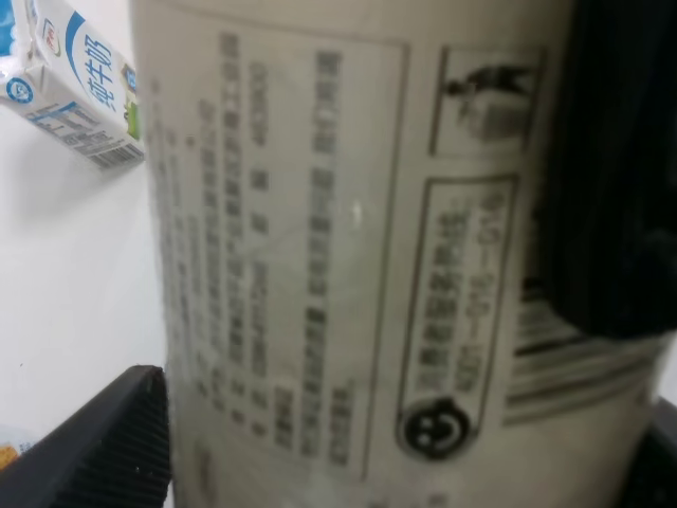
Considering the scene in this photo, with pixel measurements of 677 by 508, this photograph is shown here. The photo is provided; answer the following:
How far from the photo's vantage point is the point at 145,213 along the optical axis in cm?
42.3

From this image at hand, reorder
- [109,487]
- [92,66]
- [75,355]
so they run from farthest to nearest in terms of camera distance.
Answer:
1. [75,355]
2. [92,66]
3. [109,487]

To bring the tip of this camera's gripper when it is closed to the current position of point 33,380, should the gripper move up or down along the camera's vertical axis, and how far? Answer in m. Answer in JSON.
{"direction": "down", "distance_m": 0.050}

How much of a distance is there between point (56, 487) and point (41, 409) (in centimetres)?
36.6

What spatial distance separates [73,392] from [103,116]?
16.8 centimetres

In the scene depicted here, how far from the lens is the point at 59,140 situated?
35.7 centimetres

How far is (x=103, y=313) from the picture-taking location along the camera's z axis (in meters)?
0.41

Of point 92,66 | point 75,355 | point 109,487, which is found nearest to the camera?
point 109,487

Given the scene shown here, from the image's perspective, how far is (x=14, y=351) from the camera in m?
0.41

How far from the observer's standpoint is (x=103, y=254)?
1.383ft

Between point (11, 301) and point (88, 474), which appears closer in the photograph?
point (88, 474)

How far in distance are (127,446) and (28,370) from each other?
1.204 feet

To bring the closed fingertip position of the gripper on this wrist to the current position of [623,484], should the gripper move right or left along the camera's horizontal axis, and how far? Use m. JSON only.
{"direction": "right", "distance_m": 0.029}

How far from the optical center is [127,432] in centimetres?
8.6

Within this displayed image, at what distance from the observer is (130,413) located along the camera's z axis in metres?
0.09

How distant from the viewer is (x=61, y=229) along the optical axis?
0.44 meters

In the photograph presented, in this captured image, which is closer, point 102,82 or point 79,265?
point 102,82

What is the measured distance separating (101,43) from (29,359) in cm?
20.1

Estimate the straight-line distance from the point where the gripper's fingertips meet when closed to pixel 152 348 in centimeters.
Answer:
29.8

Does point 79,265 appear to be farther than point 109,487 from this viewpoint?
Yes

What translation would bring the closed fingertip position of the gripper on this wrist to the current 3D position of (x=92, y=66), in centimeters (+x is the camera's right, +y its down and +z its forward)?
(-13.4, -12.7, 22.0)

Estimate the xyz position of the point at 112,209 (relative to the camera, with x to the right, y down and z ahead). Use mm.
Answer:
(-152, -31, 430)

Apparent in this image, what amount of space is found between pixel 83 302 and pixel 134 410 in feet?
1.16

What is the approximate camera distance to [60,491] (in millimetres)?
72

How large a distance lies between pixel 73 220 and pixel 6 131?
99 millimetres

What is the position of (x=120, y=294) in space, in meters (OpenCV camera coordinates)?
(-0.140, 0.025, 0.409)

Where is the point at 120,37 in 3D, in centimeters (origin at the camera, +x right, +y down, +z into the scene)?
(-15.9, -15.6, 46.8)
